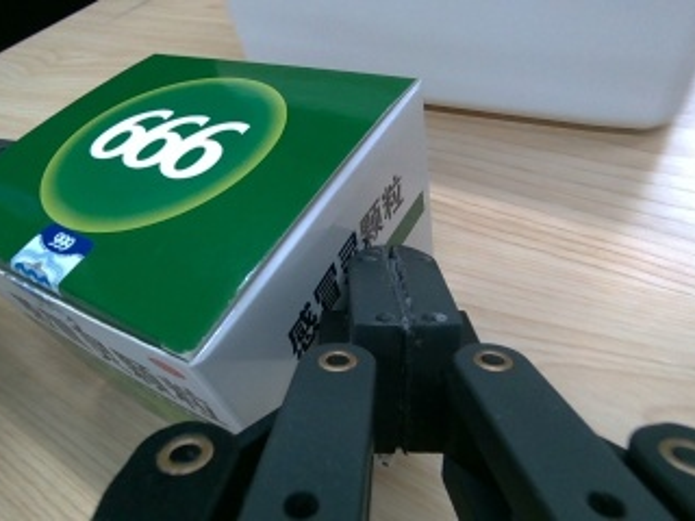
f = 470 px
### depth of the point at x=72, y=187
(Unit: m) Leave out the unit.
0.095

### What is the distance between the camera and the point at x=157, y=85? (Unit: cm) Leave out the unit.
11.4

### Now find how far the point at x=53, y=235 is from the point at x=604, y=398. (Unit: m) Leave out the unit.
0.133

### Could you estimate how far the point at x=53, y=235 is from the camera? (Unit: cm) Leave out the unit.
9.2

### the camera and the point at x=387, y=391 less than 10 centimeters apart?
yes

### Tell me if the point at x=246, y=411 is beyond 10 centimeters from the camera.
no

